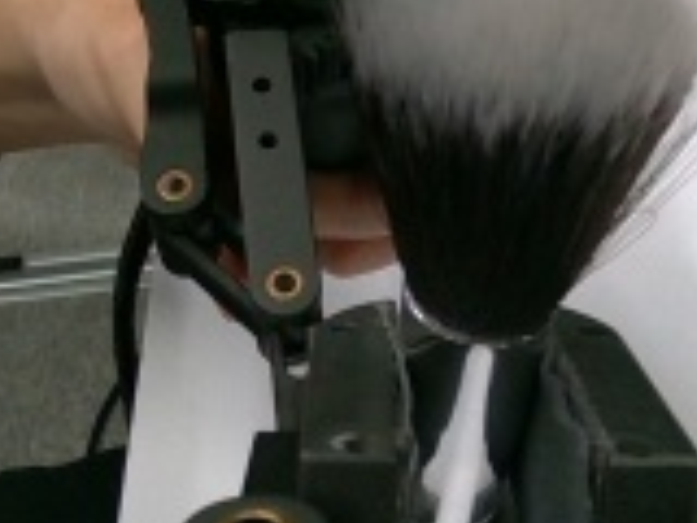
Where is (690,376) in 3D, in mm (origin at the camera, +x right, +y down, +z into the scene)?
(102, 34, 278)

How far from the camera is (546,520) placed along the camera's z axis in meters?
0.083

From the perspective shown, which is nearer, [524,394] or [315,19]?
[524,394]

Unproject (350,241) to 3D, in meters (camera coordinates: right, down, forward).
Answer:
(0.001, -0.004, 0.212)

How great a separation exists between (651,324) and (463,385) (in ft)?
0.732

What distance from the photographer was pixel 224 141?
15.8 centimetres

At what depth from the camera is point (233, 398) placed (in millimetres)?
297

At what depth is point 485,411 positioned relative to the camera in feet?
0.294

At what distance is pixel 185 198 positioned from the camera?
14.3 cm

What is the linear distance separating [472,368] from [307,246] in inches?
2.27

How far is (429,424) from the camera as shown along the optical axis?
0.301 feet

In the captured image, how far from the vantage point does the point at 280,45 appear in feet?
0.520

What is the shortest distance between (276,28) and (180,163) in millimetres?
33

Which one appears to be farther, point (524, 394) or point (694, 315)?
point (694, 315)

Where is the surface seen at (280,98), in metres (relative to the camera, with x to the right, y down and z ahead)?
(-0.011, -0.026, 0.154)

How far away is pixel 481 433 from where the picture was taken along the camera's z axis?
0.296 ft

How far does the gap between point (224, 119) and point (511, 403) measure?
86 mm

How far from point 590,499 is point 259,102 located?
0.321 feet

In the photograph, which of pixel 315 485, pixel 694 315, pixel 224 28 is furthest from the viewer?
pixel 694 315

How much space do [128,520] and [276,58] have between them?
0.540 ft

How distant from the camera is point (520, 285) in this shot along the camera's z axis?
0.256 feet

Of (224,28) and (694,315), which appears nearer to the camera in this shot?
(224,28)

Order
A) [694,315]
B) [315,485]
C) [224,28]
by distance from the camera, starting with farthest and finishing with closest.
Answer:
[694,315] → [224,28] → [315,485]
